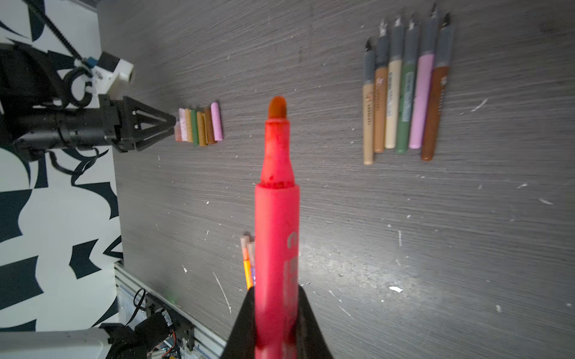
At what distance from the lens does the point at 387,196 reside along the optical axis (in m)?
0.224

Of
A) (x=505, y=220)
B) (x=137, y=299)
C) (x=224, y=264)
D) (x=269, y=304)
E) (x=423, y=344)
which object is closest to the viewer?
(x=269, y=304)

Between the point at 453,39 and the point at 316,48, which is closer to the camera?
the point at 453,39

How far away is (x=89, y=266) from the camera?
62.2 centimetres

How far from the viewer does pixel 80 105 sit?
30.7 centimetres

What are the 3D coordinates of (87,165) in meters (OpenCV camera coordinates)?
(-0.541, -0.042, 0.578)

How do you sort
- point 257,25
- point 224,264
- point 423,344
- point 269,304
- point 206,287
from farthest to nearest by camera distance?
point 206,287, point 224,264, point 257,25, point 423,344, point 269,304

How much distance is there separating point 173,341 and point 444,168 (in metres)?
0.629

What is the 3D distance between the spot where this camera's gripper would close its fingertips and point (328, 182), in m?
0.185

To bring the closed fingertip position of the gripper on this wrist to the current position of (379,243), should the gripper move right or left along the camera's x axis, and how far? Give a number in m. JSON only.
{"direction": "right", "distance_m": 0.122}

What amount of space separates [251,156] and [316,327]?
0.273 metres

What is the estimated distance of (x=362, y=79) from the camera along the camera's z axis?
0.225 metres

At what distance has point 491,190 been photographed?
181mm

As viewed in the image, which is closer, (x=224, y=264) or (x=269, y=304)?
(x=269, y=304)

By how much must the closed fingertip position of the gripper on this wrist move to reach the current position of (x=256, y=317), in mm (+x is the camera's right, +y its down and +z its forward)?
(-5, -7, -26)

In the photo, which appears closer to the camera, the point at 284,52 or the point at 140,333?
the point at 284,52

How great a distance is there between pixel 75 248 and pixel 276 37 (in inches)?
30.14

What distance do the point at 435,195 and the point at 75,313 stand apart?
93.3 cm

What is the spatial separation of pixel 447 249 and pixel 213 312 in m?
0.418

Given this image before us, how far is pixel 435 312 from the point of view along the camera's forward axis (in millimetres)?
212

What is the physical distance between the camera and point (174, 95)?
1.328 feet

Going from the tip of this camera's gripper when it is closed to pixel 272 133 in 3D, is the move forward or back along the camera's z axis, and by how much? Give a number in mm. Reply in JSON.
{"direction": "back", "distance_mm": 31}

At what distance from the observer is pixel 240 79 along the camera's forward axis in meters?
0.315

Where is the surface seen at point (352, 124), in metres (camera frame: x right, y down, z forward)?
(0.090, -0.062, 0.236)

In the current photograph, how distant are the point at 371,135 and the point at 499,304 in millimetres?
187

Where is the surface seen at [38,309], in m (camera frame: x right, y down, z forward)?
(-0.637, 0.324, 0.537)

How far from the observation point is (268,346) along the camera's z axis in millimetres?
61
